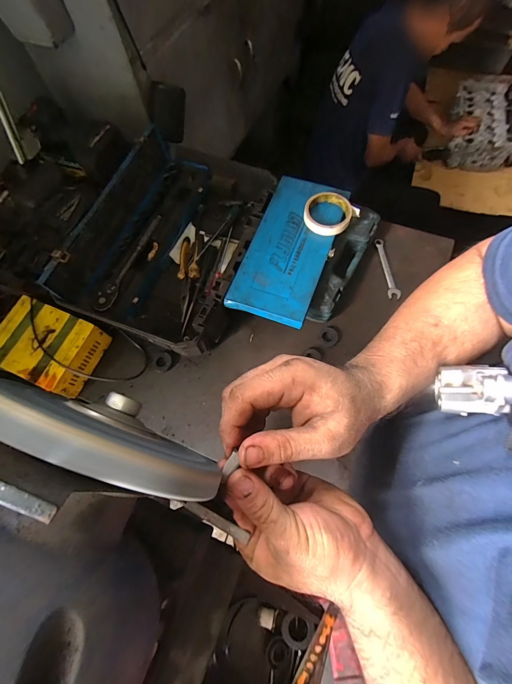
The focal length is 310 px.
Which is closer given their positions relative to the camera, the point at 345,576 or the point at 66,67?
the point at 345,576

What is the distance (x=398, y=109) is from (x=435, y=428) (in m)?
1.478

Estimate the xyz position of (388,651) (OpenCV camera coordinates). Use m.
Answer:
(0.083, 0.195, 0.195)

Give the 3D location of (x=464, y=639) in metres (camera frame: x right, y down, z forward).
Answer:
(0.146, 0.208, 0.216)

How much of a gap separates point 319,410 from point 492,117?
1873 millimetres

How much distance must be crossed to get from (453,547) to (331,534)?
9.3 cm

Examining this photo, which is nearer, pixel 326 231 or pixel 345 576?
pixel 345 576

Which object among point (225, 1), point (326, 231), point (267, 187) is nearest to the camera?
point (326, 231)

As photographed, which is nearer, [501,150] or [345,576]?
[345,576]

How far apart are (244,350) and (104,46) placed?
0.684 m

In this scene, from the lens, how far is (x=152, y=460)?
0.414 feet

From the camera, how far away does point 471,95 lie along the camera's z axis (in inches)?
55.86

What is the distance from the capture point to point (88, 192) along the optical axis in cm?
67.5

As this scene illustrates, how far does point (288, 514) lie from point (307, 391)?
0.265 feet

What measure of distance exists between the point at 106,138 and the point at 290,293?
0.529 metres

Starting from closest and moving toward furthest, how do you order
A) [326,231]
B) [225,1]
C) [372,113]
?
1. [326,231]
2. [225,1]
3. [372,113]

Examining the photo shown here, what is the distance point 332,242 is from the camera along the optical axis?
60.7cm

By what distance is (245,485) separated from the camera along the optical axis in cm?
19.5

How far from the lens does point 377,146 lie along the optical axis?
52.12 inches

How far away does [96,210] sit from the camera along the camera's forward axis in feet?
2.074

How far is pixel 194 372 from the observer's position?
60.8 centimetres

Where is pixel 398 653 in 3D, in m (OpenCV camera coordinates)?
(0.090, 0.195, 0.194)

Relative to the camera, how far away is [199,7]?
2.464ft
